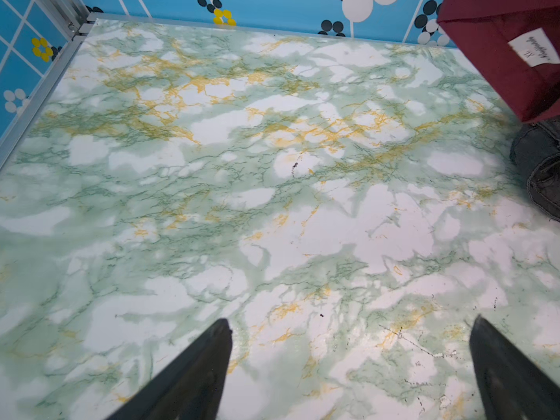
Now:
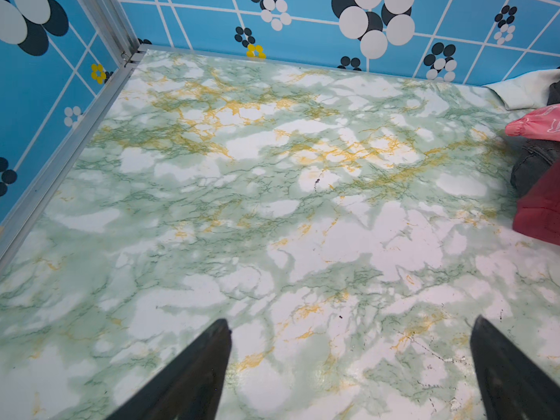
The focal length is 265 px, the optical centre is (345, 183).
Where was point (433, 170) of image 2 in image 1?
[423, 148]
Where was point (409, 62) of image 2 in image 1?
[399, 25]
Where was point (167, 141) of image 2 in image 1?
[122, 126]
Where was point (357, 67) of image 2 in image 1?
[340, 33]
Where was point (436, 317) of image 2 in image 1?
[426, 309]
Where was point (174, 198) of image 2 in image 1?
[132, 191]
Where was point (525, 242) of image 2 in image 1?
[523, 223]
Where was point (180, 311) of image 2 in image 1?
[143, 319]
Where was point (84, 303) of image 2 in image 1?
[32, 316]
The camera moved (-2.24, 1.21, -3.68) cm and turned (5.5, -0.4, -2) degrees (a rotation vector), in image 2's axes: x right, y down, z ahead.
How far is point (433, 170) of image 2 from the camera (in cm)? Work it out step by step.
Same point in image 1: (423, 148)
Lens distortion: small
With the camera's turn undone = (423, 148) rotated by (-5.5, 0.4, 2) degrees = (425, 176)
Parallax in x = 425 - 433 = -8 px, too small to triangulate
Depth: about 43.0 cm
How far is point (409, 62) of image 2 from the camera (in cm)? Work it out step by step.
Same point in image 1: (399, 25)
Lens distortion: small, but non-square pixels can throw off triangulation
Depth: about 56.4 cm
